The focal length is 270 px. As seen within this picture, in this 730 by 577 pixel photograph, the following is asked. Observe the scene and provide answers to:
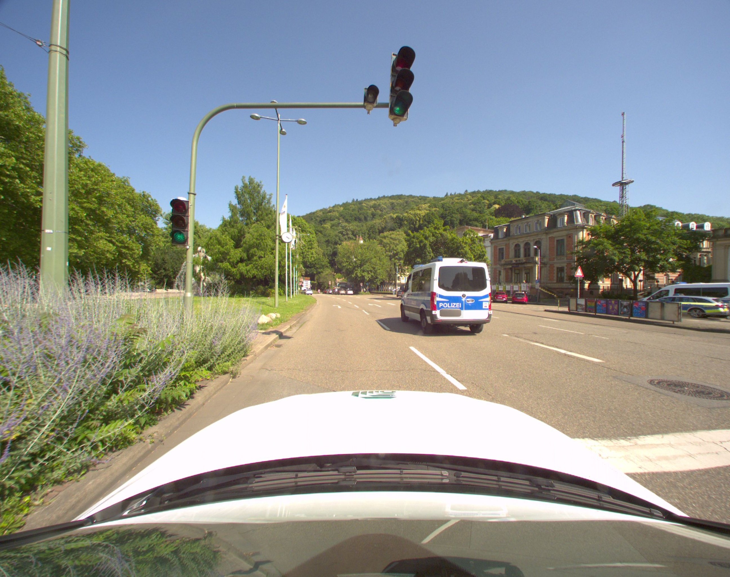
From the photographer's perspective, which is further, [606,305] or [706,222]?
[706,222]

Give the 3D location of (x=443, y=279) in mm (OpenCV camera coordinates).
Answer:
(2324, -240, 8676)

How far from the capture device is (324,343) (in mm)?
7574

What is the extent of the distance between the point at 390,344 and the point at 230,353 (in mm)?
3906

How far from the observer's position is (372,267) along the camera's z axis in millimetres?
73515

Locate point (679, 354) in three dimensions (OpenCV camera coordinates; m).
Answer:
(7.45, 1.61, 6.57)

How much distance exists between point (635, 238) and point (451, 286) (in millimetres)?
32221

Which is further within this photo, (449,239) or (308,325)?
(449,239)

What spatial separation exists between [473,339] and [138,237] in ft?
199

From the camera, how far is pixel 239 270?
33.2 metres

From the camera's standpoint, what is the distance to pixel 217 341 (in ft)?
14.6

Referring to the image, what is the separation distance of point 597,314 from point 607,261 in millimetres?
17807

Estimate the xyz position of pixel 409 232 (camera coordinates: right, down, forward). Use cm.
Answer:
(508, -687, 3484)

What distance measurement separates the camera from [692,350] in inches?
286

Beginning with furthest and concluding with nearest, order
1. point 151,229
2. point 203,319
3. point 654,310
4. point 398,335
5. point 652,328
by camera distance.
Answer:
point 151,229, point 654,310, point 652,328, point 398,335, point 203,319

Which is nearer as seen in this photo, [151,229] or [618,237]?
[618,237]

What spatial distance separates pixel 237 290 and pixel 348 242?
41401 mm

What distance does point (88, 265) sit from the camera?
27.6 m

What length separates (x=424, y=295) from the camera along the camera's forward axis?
8.99 metres

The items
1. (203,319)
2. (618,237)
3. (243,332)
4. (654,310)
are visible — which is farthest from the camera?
(618,237)

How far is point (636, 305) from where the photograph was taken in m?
15.0

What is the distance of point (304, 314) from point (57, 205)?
33.0 feet

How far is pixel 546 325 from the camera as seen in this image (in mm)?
11725
